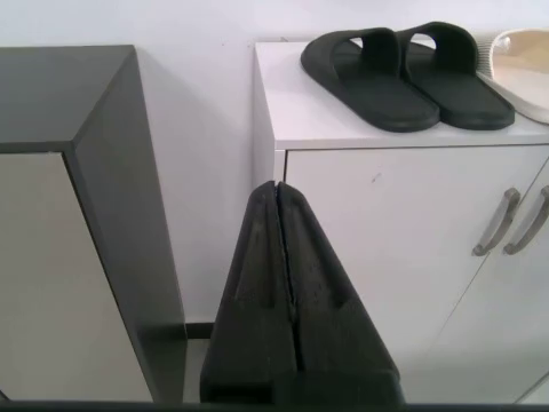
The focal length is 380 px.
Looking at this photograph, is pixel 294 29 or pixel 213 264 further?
pixel 213 264

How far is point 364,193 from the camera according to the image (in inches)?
13.56

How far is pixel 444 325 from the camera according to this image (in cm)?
50.5

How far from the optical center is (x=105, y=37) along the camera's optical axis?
0.471 m

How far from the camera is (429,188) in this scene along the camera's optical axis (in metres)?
0.351

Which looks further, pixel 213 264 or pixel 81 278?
pixel 213 264

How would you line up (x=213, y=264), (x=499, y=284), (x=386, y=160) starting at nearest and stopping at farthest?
(x=386, y=160) → (x=499, y=284) → (x=213, y=264)

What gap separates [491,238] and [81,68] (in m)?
0.473

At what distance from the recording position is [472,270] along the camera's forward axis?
1.434 feet

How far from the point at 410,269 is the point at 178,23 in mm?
409

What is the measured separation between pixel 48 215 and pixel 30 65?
20.0cm

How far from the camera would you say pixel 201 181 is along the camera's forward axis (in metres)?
0.626

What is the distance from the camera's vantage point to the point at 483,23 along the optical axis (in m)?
0.522

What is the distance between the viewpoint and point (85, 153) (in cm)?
31.2

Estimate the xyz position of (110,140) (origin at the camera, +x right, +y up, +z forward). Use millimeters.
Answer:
(-172, 69, 380)

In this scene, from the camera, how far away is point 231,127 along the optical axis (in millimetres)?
568

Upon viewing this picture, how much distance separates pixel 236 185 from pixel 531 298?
0.442 meters

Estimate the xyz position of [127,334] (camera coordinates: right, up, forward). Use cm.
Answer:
(-18.1, -15.8, 44.4)

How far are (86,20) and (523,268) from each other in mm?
607

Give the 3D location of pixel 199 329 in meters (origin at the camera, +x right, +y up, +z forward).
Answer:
(-0.179, -0.293, 0.875)

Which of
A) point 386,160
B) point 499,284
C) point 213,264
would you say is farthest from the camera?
point 213,264

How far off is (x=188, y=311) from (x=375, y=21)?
2.247ft

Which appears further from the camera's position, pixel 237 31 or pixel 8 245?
pixel 237 31
